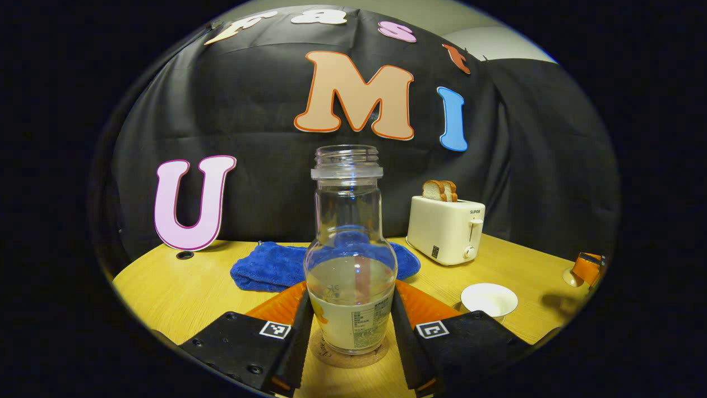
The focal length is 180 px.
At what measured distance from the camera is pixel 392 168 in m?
0.518

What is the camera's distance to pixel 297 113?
16.88 inches

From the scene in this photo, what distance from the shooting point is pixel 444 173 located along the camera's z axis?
0.550 m

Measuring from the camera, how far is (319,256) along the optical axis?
96 millimetres

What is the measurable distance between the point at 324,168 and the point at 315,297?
89 millimetres

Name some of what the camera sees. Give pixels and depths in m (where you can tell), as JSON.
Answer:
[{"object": "blue cloth", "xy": [270, 269], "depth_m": 0.259}, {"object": "white toaster", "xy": [447, 228], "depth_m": 0.332}, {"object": "coaster", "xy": [348, 360]}]

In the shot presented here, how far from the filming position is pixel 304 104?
1.408ft

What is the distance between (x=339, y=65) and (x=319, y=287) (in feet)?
2.105

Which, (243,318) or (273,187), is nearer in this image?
(243,318)

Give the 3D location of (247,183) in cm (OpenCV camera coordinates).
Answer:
(-27.8, -4.6, 41.3)

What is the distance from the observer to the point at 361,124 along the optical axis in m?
0.477

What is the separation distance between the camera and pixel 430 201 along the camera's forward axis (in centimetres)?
38.7

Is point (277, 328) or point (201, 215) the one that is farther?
point (201, 215)

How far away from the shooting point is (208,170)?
14.01 inches

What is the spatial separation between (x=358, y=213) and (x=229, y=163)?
44.9 cm

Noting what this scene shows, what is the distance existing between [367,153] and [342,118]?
439mm

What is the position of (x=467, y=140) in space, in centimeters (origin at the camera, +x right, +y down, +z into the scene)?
(43.2, -25.7, 55.1)

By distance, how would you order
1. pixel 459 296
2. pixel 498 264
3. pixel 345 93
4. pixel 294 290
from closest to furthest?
pixel 294 290 < pixel 459 296 < pixel 498 264 < pixel 345 93
